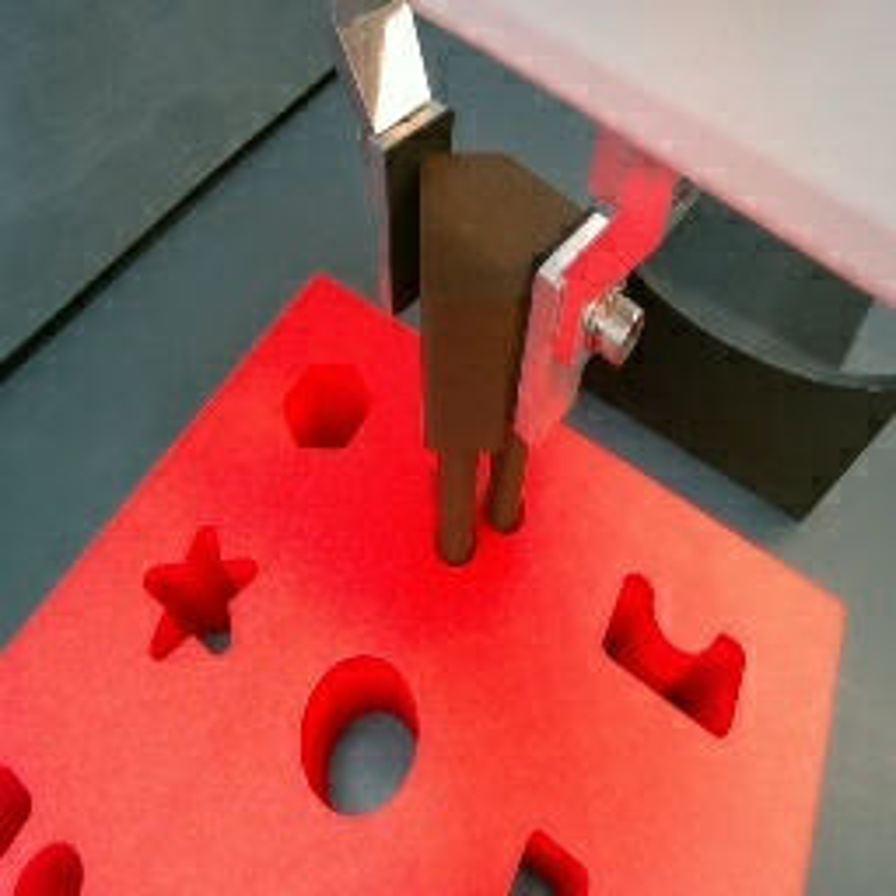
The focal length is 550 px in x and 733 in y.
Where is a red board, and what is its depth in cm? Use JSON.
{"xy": [565, 726], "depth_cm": 16.4}
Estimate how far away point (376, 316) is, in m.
0.236
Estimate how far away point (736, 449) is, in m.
0.250
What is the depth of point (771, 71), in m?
0.060
